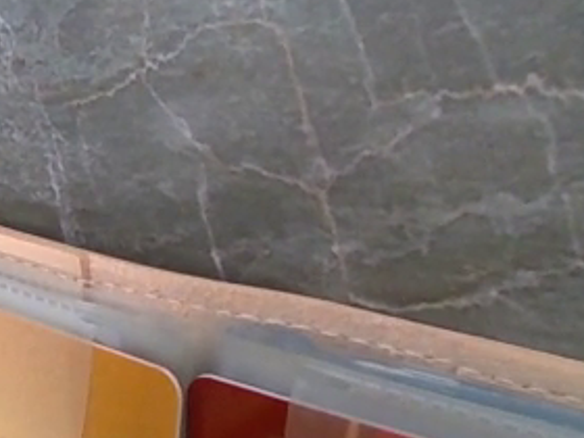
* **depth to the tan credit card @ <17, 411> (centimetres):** 10.7
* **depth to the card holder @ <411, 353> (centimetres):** 8.5
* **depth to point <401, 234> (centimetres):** 8.3
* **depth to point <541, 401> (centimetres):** 8.1
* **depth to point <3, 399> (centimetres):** 10.8
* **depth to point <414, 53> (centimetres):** 8.0
